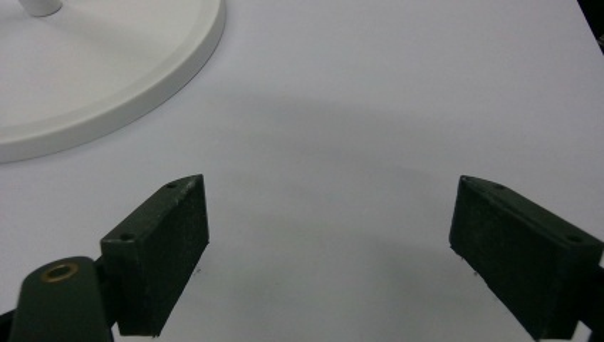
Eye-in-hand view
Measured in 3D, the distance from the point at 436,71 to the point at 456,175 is 6.6 centimetres.
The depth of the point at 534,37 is 18.7 centimetres.
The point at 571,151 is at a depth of 14.1 centimetres.
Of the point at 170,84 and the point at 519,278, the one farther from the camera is the point at 170,84.
